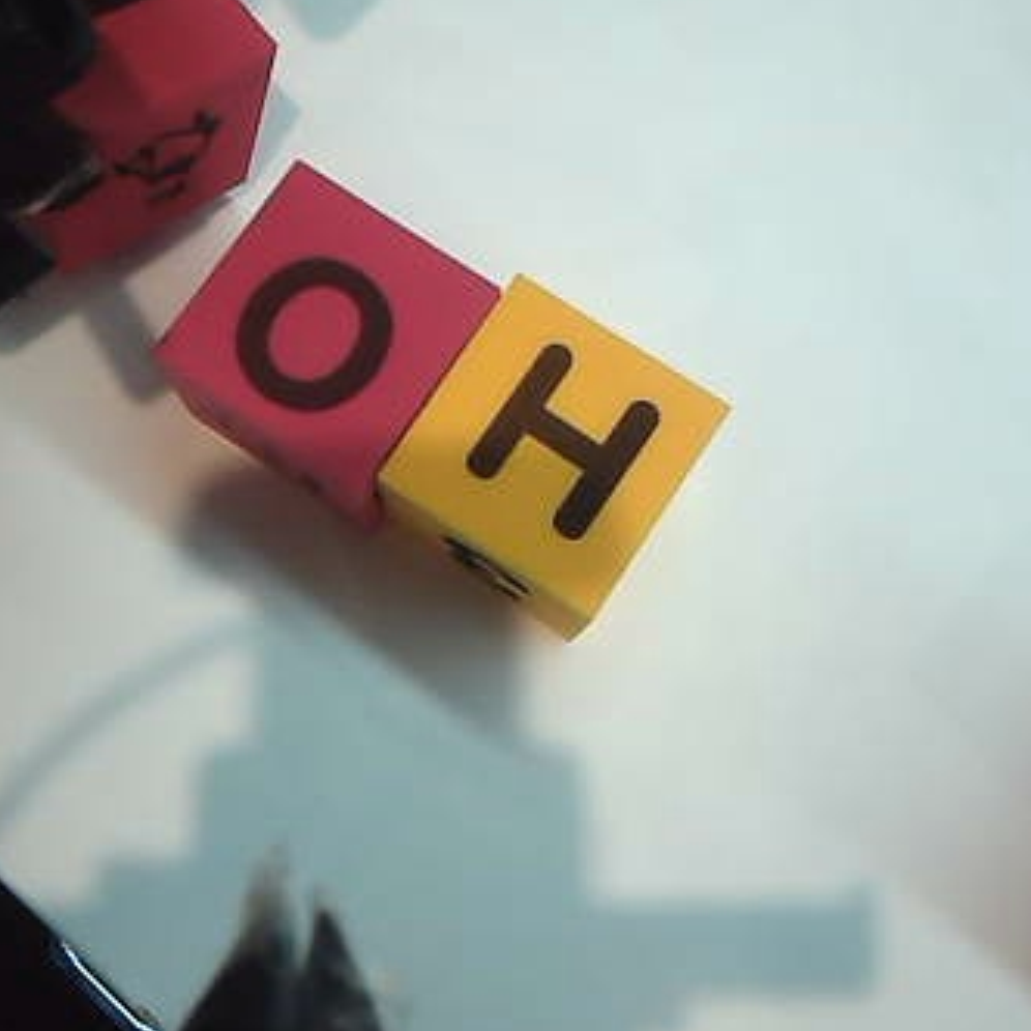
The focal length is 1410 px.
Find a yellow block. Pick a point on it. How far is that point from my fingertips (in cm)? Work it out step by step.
Where the fingertips would meet: at (298, 942), depth ≈ 9.6 cm
Yellow block: at (554, 442), depth ≈ 27.0 cm
Forward = object depth − fingertip depth = 27.0 − 9.6 = 17.4 cm
Right of the fingertips ≈ 3.3 cm
Down from the fingertips ≈ -2.8 cm
Total distance = √(forward² + right² + down²) = √(17.4² + 3.3² + (-2.8)²) = 17.9 cm
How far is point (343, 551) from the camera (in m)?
0.316
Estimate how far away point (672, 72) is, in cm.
34.7
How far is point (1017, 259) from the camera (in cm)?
33.3
